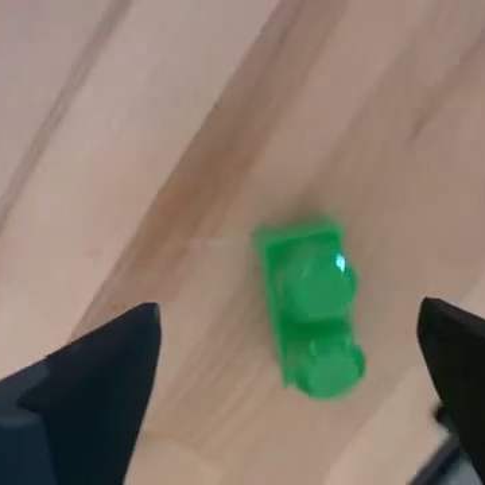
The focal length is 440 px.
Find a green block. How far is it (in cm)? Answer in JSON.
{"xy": [311, 310], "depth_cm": 15.7}
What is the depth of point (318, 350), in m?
0.161
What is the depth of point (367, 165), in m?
0.184
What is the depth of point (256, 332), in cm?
19.7
